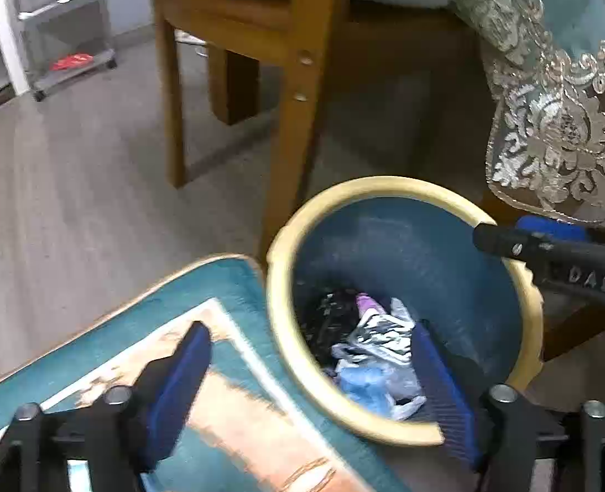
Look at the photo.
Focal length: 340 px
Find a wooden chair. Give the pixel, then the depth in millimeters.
x=309, y=63, 263 mm
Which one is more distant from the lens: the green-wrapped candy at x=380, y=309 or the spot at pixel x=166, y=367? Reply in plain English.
I don't see any green-wrapped candy in this image.
